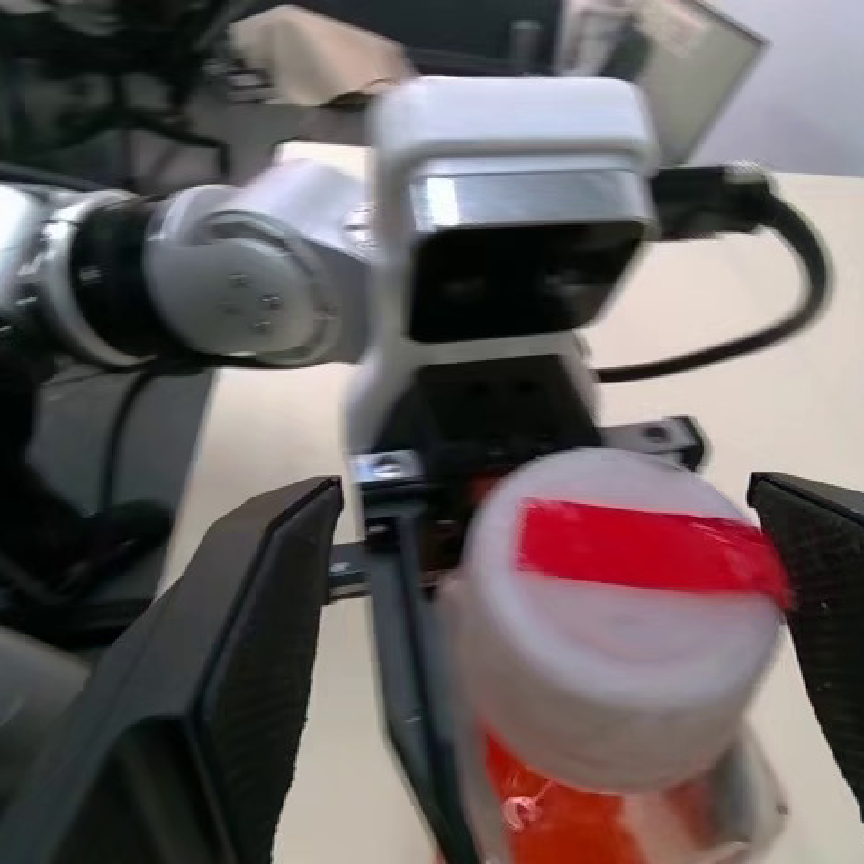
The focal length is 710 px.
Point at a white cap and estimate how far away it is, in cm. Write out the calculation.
Position in the image: (616, 688)
Edge pixels: (463, 557), (756, 683)
Size in pixels = sqrt((756 - 463)^2 + (683 - 557)^2) = 319 px
Actual size ≈ 3.7 cm
Depth = focal length * actual size / size in pixels = 710 * 3.7 / 319 = 8.2 cm
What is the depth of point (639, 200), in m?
0.110
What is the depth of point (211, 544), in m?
0.077
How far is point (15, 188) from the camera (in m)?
0.272
